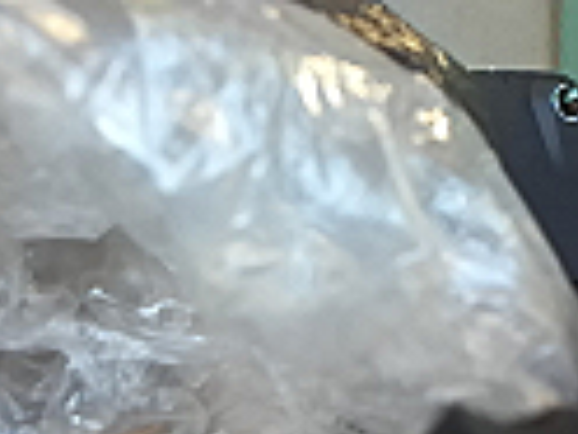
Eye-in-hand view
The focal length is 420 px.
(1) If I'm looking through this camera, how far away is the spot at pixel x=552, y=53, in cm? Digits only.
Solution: 89.7
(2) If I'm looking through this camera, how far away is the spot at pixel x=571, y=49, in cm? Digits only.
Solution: 87.1
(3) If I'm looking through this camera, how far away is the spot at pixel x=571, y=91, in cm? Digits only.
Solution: 56.7
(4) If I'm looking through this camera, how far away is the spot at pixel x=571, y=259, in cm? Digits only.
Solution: 54.0
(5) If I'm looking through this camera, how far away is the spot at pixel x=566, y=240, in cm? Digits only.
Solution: 54.4
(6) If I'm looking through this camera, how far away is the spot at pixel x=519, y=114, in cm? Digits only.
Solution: 55.6
